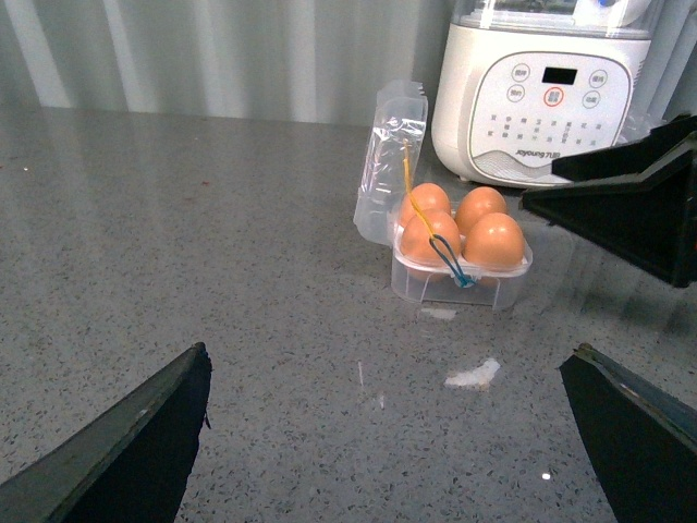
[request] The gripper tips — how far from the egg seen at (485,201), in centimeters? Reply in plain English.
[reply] About 26.4 centimeters from the egg seen at (485,201).
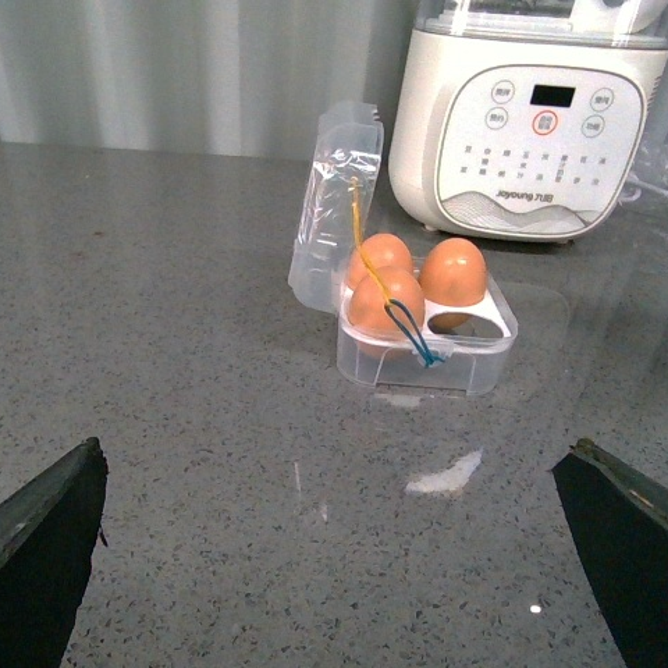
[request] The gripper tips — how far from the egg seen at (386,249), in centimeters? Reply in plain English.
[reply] About 24.9 centimeters from the egg seen at (386,249).
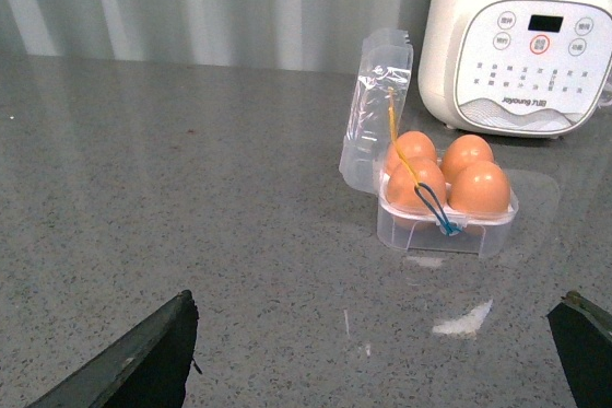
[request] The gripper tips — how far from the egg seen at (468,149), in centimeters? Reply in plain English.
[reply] About 26.5 centimeters from the egg seen at (468,149).
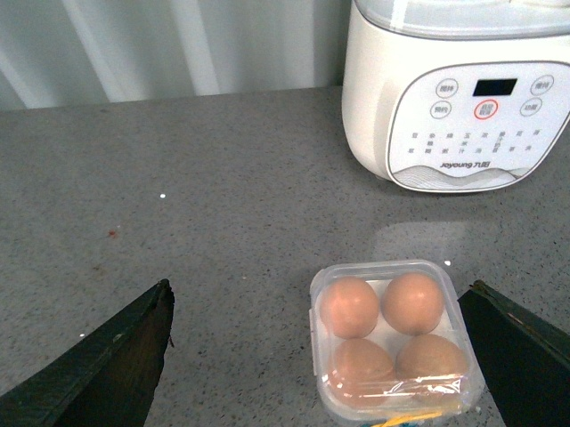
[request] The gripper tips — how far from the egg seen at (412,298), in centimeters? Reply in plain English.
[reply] About 16.1 centimeters from the egg seen at (412,298).
